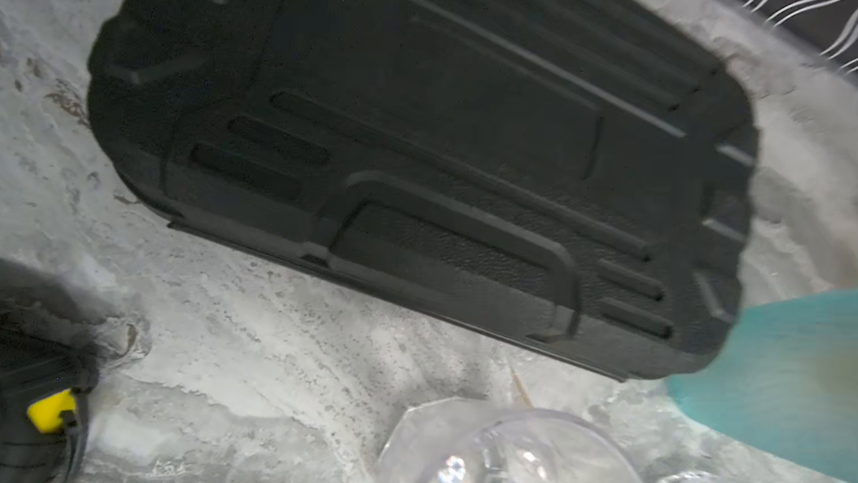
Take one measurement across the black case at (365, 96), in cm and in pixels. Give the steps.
Real span ~ 23.6 cm
Endpoints: (119, 13), (748, 227)
Span in the image = sqrt((748 - 119)**2 + (227 - 13)**2) = 664 px
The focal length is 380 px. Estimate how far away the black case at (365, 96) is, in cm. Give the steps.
Distance = focal length * real span / span in the image = 380 * 23.6 / 664 = 13.5 cm
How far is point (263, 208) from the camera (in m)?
0.118
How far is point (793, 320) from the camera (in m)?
0.160
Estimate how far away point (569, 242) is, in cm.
13.8
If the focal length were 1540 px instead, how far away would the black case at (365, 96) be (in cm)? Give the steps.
Distance = focal length * real span / span in the image = 1540 * 23.6 / 664 = 54.7 cm
